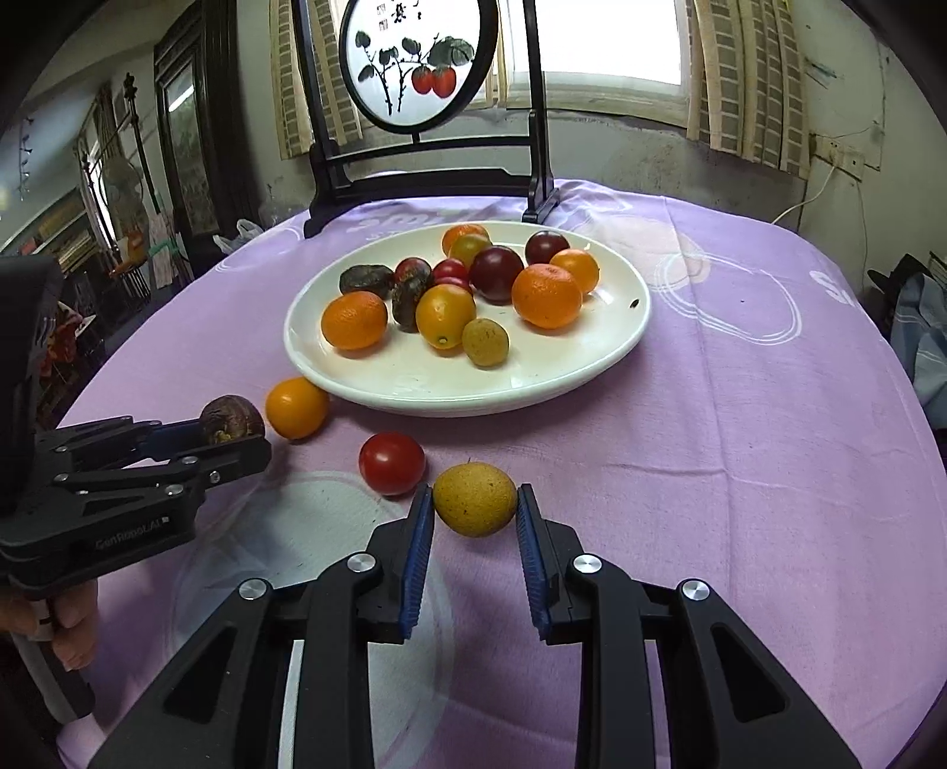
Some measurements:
distance camera the small yellow fruit
(in mm) Digits only.
111
Tell me how wide the small yellow fruit is. (in mm) Digits only.
27
